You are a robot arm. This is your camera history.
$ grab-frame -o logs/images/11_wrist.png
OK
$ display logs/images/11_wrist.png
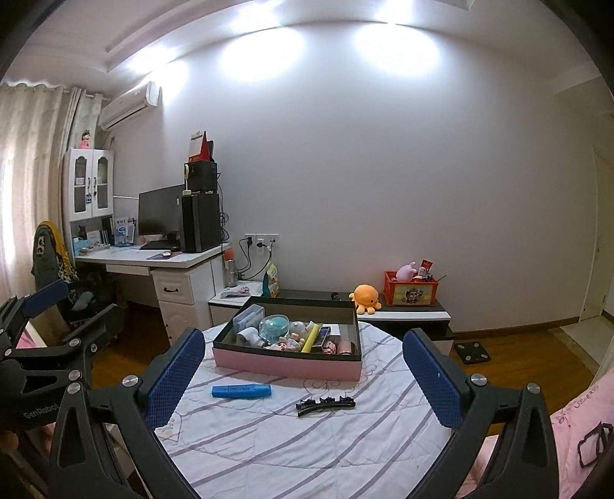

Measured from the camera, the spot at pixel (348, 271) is 1.6 metres away.
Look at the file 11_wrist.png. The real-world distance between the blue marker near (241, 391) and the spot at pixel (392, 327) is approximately 1.1 metres.
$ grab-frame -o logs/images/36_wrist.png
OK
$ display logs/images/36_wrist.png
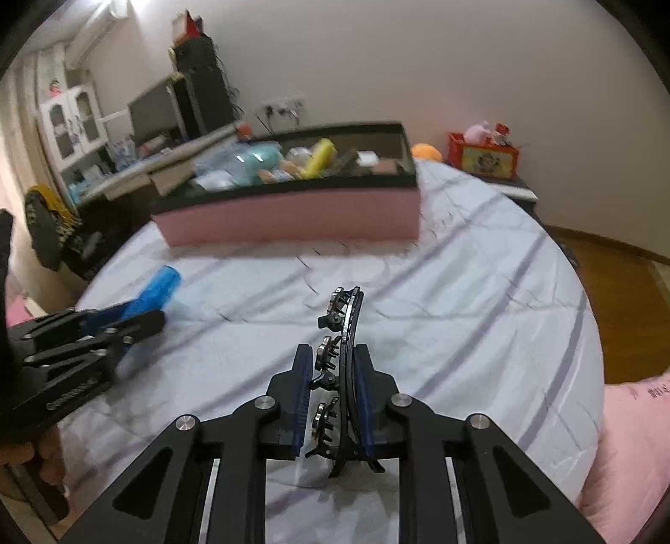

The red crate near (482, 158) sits 1.0 metres from the camera.
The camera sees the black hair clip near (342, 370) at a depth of 0.1 metres.
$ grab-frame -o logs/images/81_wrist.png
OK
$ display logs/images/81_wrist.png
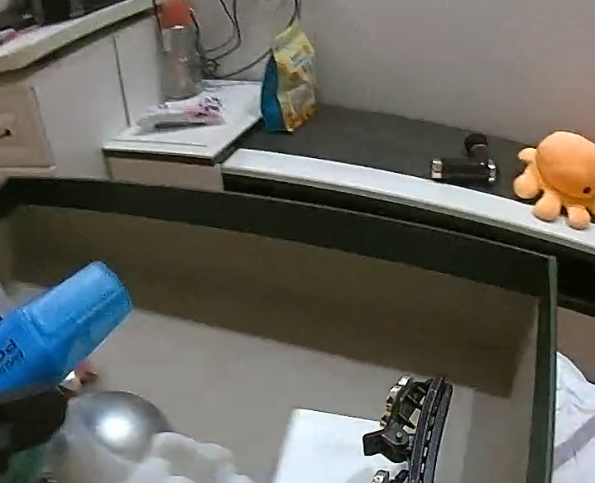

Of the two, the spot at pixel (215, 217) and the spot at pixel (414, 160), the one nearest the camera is the spot at pixel (215, 217).
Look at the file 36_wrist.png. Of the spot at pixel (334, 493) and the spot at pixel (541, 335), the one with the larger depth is the spot at pixel (541, 335).
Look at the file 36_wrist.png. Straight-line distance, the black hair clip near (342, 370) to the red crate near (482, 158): 1.2 metres.
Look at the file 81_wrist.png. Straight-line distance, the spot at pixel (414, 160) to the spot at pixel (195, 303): 0.8 metres.
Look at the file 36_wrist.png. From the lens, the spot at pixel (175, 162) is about 0.9 metres away.
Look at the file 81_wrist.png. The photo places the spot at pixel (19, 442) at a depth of 0.1 metres.
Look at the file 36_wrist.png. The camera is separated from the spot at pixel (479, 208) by 0.2 metres.
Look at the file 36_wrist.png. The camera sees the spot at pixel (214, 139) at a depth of 1.0 metres.
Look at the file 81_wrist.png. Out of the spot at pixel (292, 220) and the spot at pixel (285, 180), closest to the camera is the spot at pixel (292, 220).
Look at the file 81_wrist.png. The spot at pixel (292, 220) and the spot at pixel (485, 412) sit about 0.1 metres from each other.
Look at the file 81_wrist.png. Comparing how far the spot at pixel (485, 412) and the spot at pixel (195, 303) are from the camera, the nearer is the spot at pixel (485, 412).
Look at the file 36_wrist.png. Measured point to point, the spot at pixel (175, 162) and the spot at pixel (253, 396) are 1.2 metres apart.
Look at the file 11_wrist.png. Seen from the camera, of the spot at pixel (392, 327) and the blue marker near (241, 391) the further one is the spot at pixel (392, 327).
